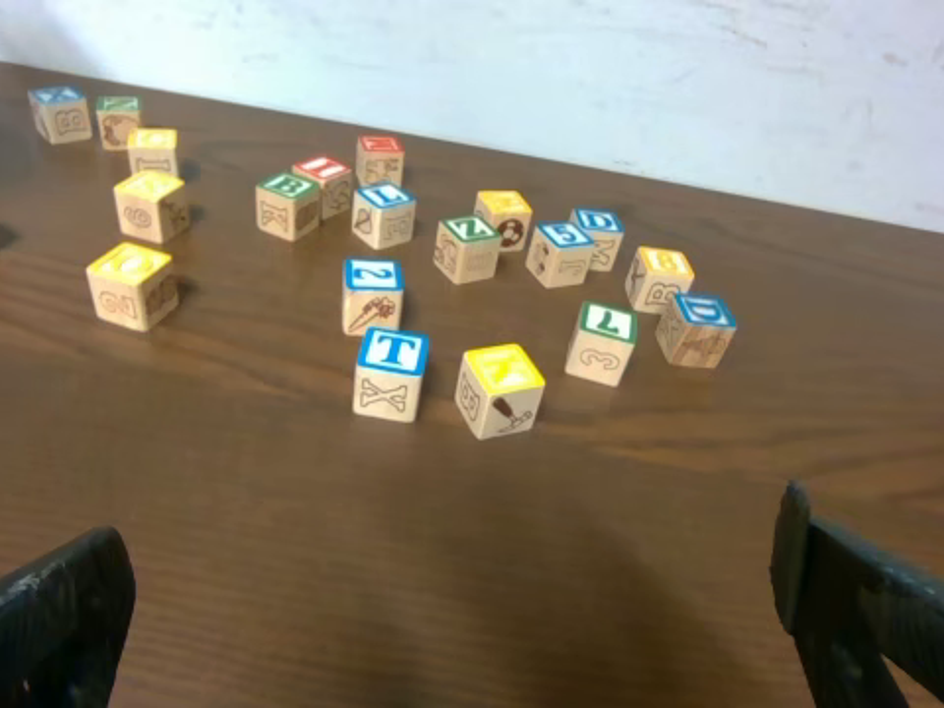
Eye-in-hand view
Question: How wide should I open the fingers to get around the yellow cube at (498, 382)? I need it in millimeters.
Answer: 41 millimeters.

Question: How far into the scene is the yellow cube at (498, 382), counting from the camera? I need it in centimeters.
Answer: 28.4 centimeters.

